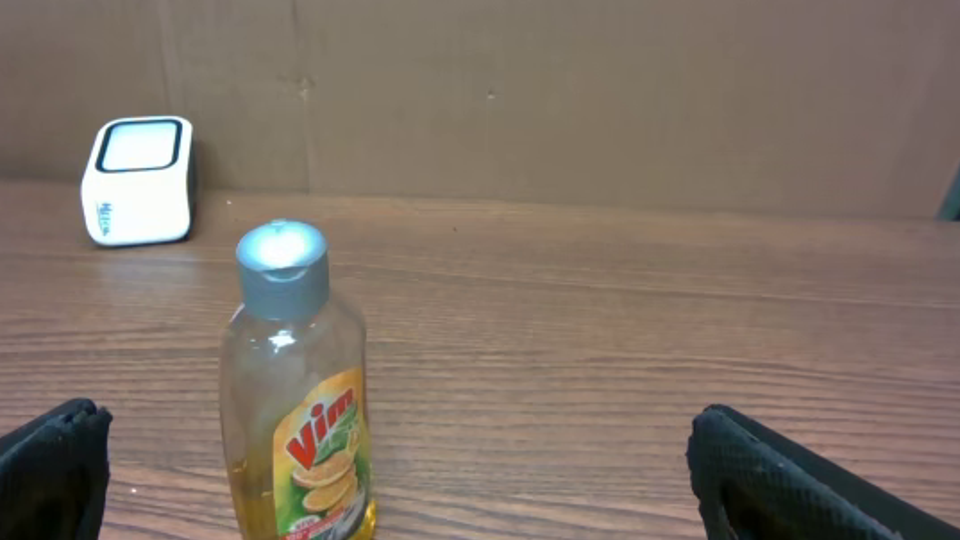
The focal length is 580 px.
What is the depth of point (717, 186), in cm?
60.3
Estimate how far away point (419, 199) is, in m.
0.63
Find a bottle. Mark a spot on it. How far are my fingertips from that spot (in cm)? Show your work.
Where the fingertips would meet: at (411, 432), depth ≈ 9.5 cm
Bottle: at (299, 401), depth ≈ 20.7 cm
Ahead = object depth - fingertip depth = 20.7 - 9.5 = 11.2 cm
Right of the fingertips ≈ -4.0 cm
Down from the fingertips ≈ 3.0 cm
Total distance = √(ahead² + right² + down²) = √(11.2² + (-4.0)² + 3.0²) = 12.3 cm
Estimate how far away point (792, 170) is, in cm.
58.7
